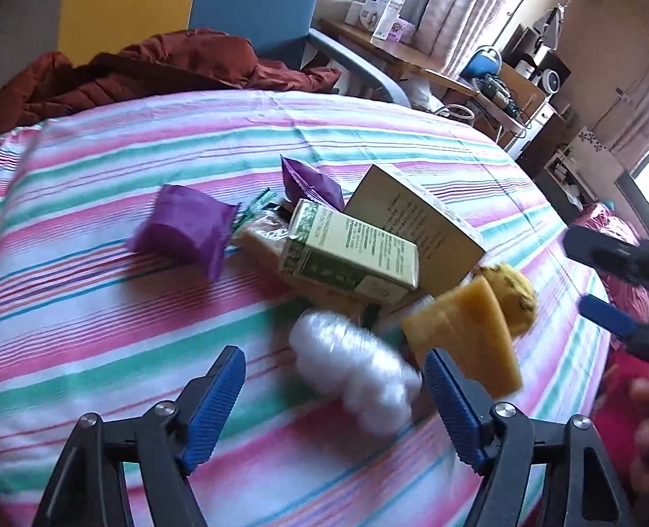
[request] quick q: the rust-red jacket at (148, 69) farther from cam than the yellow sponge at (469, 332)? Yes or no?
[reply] Yes.
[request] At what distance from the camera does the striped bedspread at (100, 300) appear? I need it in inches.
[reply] I'd estimate 5.2 in.
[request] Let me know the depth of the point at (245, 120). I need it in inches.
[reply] The point at (245, 120) sits about 10.8 in away.
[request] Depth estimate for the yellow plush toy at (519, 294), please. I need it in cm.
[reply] The camera is 15.7 cm from the yellow plush toy at (519, 294).
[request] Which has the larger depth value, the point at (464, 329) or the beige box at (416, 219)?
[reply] the beige box at (416, 219)
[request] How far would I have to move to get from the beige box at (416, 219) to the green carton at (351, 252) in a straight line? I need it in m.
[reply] It's about 0.064 m.
